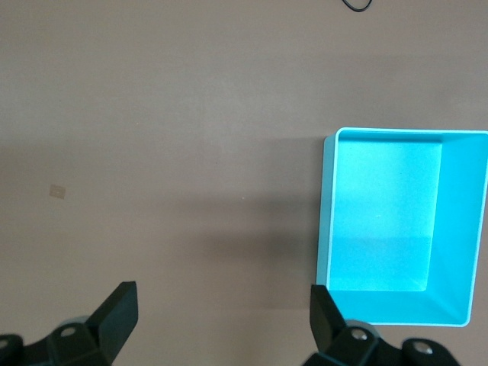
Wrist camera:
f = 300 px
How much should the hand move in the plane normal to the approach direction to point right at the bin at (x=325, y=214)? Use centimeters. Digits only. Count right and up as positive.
(+15.0, -3.1)
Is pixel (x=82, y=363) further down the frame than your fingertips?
yes
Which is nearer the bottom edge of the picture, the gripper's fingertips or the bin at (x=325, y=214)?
the gripper's fingertips
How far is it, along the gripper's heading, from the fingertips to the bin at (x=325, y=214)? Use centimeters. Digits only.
33.7
